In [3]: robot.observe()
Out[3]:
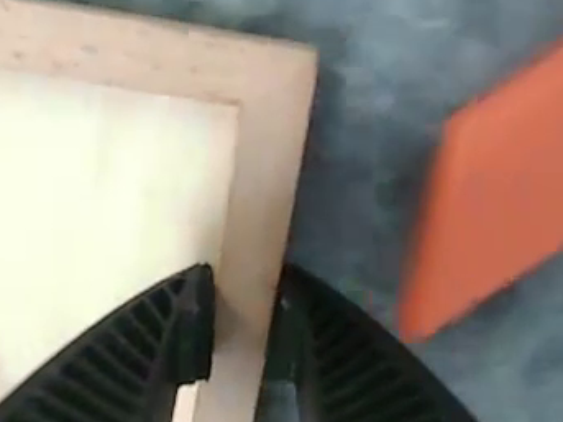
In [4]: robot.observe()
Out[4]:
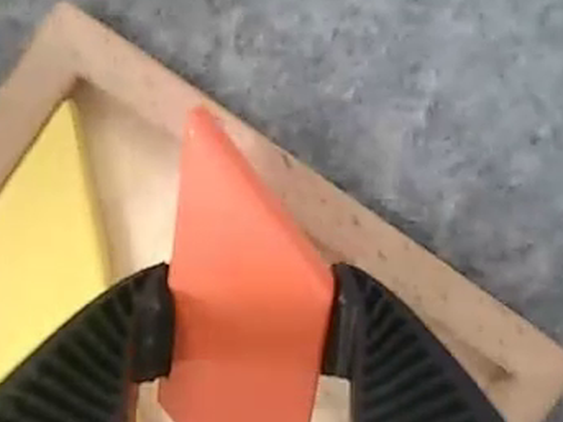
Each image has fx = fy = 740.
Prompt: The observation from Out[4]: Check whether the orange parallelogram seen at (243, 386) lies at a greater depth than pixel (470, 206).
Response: no

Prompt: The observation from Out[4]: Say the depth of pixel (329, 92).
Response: Somewhere near 146 mm.

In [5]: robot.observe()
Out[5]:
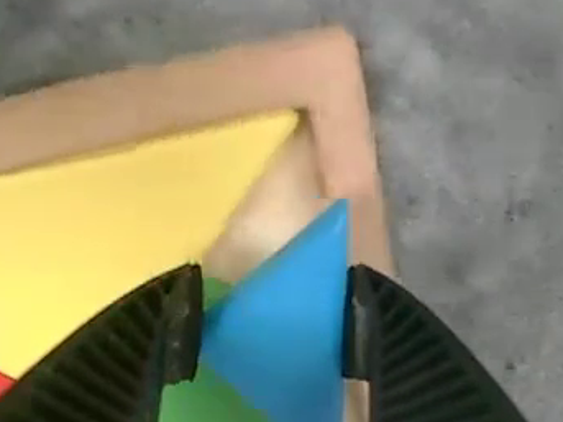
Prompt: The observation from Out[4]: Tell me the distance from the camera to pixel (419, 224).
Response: The depth is 153 mm.

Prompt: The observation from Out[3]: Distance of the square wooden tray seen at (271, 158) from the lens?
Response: Looks like 111 mm.

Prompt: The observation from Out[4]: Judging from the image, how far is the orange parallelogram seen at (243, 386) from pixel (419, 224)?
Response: That's roughly 52 mm.

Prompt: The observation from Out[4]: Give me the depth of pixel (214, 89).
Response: 144 mm, roughly.

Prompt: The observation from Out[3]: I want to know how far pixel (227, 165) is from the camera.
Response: Close to 123 mm.

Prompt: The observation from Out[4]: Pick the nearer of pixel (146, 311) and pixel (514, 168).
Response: The nearer one is pixel (146, 311).

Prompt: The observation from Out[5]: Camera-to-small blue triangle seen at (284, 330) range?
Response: About 122 mm.

